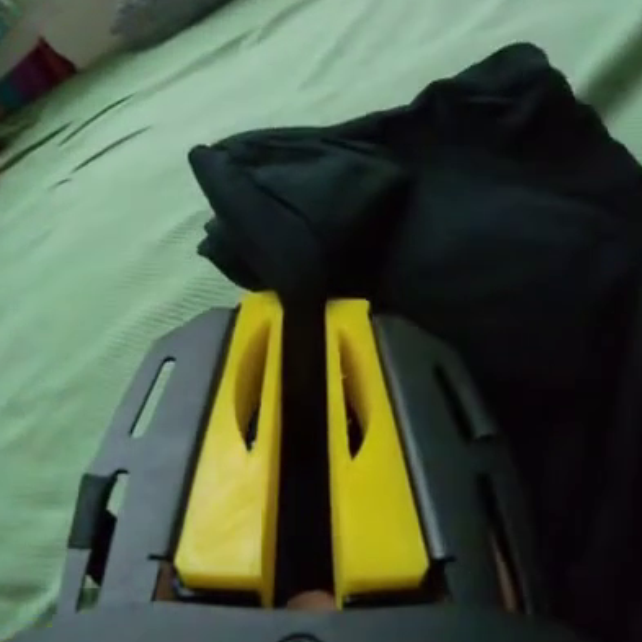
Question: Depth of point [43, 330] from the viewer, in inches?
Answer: around 18.9 in

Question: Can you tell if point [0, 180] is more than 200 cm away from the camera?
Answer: no

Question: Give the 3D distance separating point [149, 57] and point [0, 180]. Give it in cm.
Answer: around 48.8 cm

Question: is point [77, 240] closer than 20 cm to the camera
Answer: no

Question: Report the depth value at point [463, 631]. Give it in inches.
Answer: around 1.9 in

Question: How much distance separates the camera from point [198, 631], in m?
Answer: around 0.048 m

